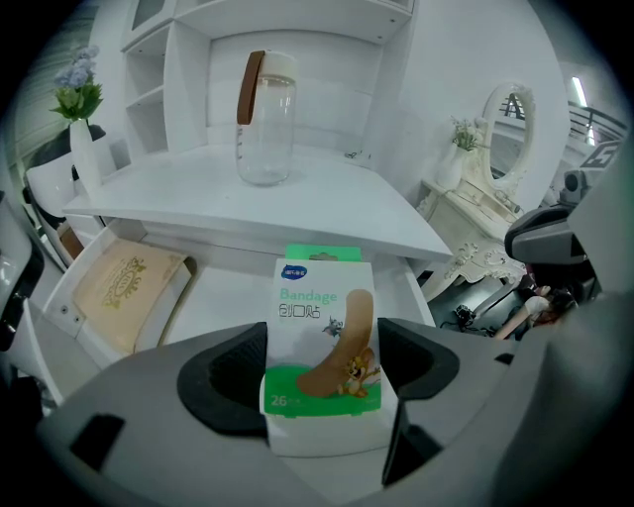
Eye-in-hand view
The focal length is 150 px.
(1) From this vantage point, how far off is the spot at pixel column 262, row 221 (millimeters)?
Solution: 130 millimeters.
(2) Depth estimate for the spot at pixel column 338, row 177, please. (in millimeters)
Solution: 274 millimeters.
(3) Estimate how far from the lens the spot at pixel column 231, row 174 is. (in millimeters)
Solution: 212 millimeters.
(4) From the camera's point of view, is the spot at pixel column 210, row 187 or the spot at pixel column 424, row 191 farther away?
Solution: The spot at pixel column 424, row 191.
(5) Let me know the depth of the spot at pixel column 358, row 329. (in millimeters)
Solution: 97 millimeters.
